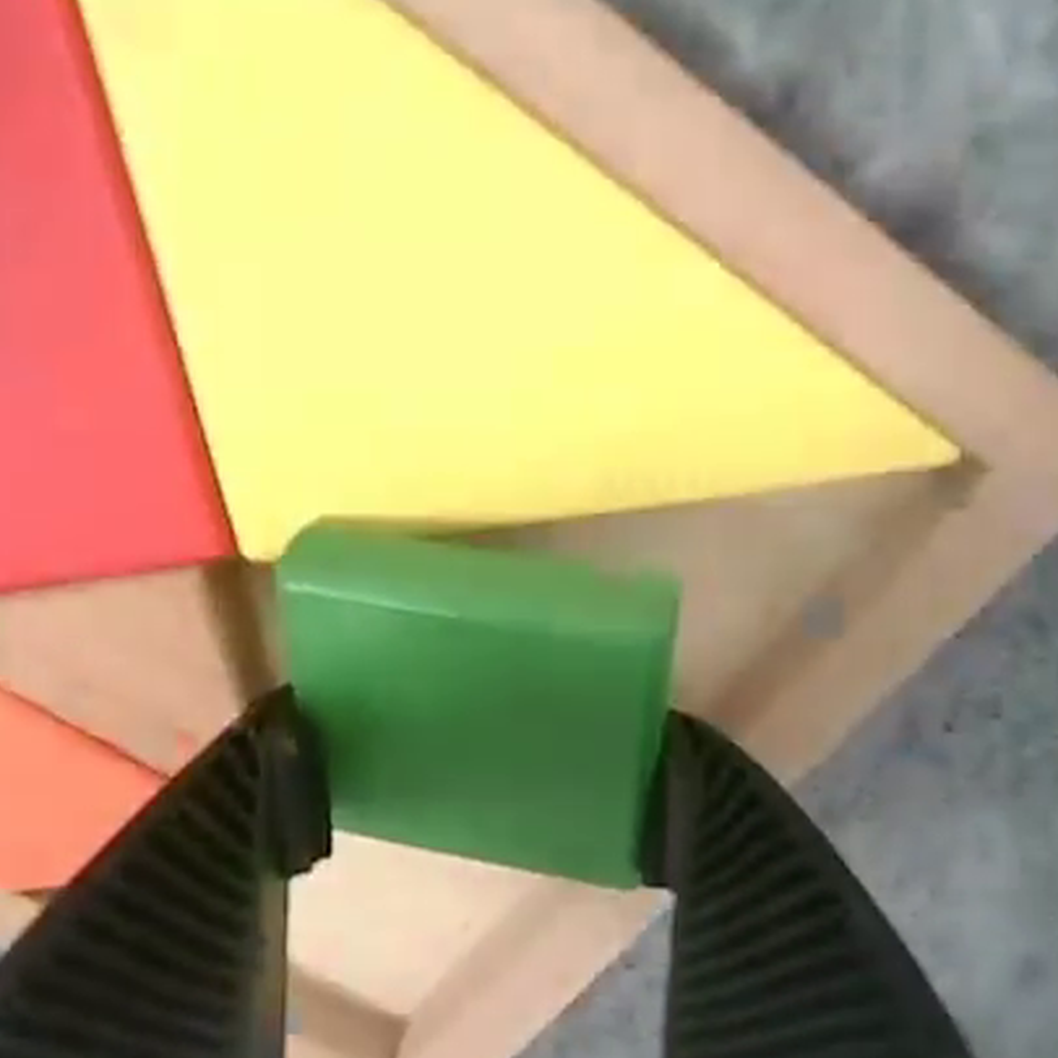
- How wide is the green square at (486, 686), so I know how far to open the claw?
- 34 mm
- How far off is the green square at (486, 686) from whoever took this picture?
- 104 mm
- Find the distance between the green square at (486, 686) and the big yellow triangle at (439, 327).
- 32 mm
